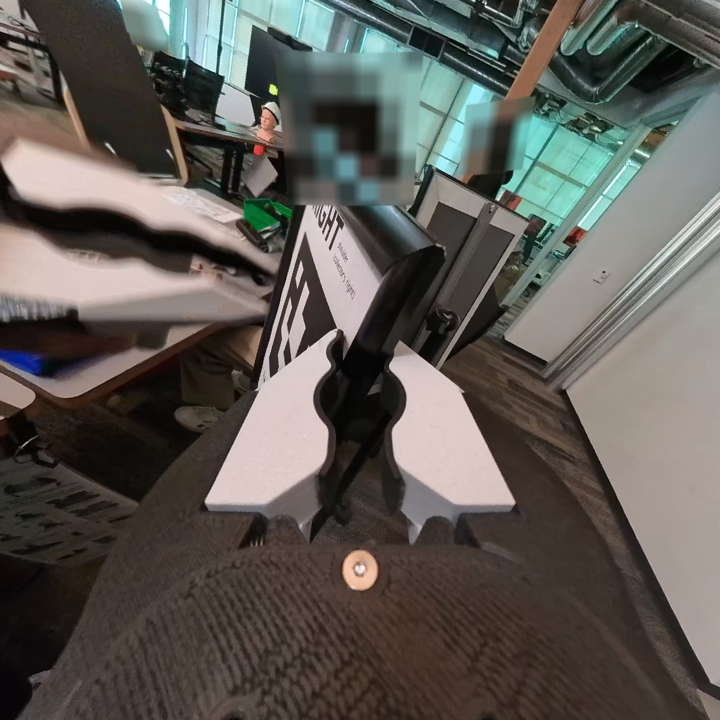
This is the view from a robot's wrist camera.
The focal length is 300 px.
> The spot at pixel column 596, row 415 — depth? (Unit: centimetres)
258.7
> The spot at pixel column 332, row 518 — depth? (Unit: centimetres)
128.0
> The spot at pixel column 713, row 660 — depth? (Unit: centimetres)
132.1
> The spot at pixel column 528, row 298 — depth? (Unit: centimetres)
472.5
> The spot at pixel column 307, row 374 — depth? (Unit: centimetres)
10.1
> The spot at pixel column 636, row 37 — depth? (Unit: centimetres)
263.5
